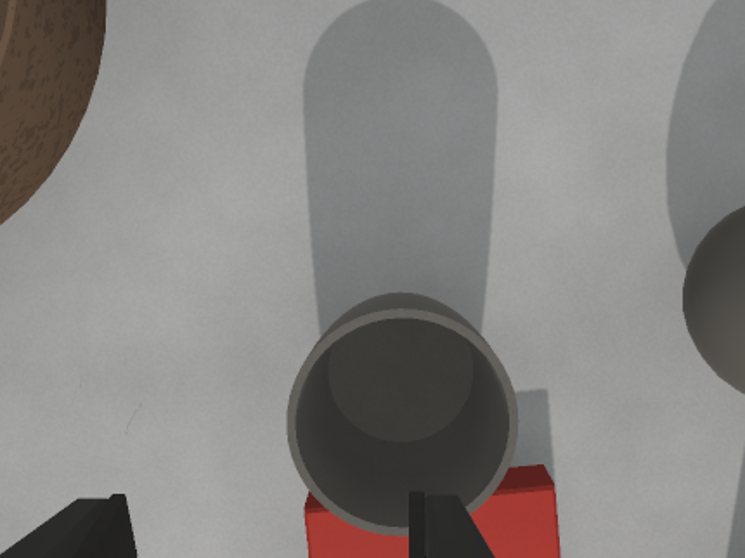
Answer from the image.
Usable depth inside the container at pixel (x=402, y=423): 3.9 centimetres
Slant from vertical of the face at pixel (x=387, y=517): 1°
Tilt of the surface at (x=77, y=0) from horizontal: 83°
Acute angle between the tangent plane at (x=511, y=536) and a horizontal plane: 0°
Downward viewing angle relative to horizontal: 83°
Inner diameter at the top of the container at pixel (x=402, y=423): 3.8 centimetres
